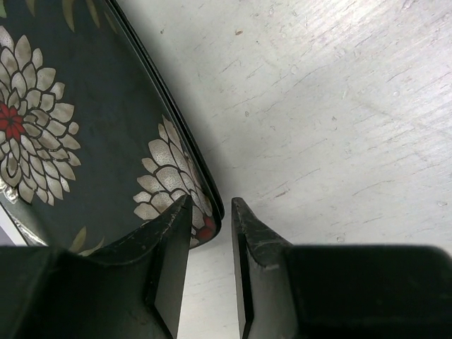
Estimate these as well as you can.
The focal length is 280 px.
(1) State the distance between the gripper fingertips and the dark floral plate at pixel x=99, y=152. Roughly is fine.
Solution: 3 in
